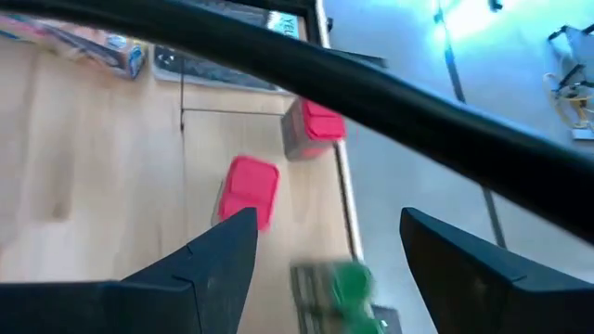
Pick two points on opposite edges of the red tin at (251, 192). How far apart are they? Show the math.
True size ~ 4.9 cm
Edge pixels: (221, 187), (275, 197)
Size in pixels = sqrt((275 - 221)**2 + (197 - 187)**2) = 55 px
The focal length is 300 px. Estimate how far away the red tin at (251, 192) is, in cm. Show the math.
Depth = focal length * true size / size in pixels = 300 * 4.9 / 55 = 26.7 cm
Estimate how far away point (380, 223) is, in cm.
147.4
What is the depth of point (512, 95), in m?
2.229
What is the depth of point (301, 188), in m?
0.382
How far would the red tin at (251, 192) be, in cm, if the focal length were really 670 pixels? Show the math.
Depth = focal length * true size / size in pixels = 670 * 4.9 / 55 = 59.7 cm
